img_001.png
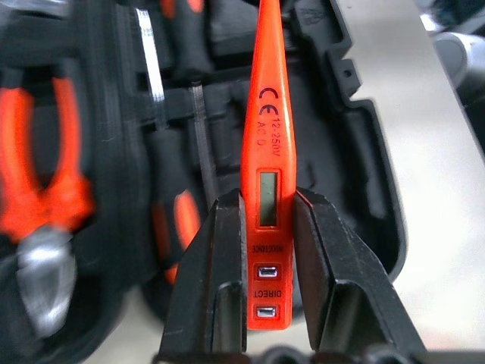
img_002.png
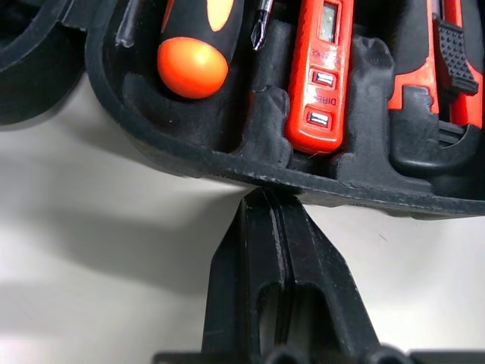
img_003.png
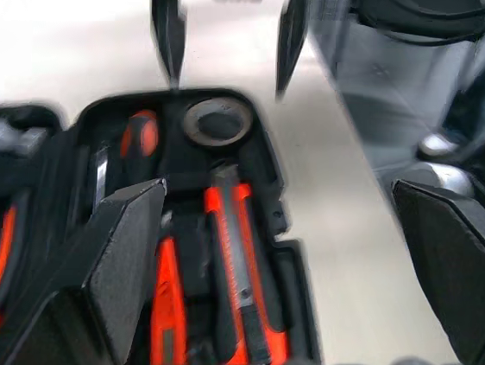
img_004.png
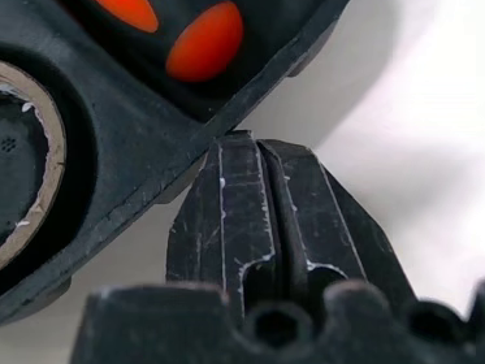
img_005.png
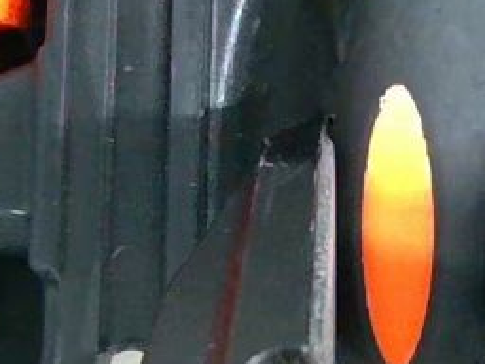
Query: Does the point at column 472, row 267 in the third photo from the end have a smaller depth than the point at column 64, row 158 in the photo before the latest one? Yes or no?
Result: yes
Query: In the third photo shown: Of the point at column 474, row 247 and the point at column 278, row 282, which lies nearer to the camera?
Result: the point at column 474, row 247
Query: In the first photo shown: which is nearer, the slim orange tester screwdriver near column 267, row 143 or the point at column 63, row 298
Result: the slim orange tester screwdriver near column 267, row 143
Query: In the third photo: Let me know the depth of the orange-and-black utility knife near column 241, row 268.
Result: 19.9 cm
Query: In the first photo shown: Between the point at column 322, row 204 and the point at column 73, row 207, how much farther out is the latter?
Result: 5.9 cm
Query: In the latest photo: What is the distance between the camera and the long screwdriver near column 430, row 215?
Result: 8.0 cm
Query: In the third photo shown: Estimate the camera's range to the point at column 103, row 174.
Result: 23.1 cm
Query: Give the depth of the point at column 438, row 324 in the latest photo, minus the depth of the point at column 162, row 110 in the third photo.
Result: -18.7 cm
